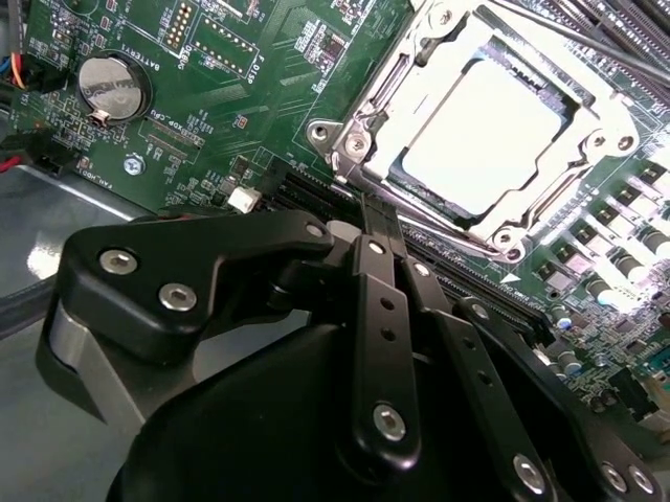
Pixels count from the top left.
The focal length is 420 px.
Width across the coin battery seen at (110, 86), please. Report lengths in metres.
0.023 m

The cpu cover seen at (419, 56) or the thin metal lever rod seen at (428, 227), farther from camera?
The thin metal lever rod

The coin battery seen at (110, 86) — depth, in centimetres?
13.4 cm

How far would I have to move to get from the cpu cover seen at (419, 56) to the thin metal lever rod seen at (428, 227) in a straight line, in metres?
0.063 m

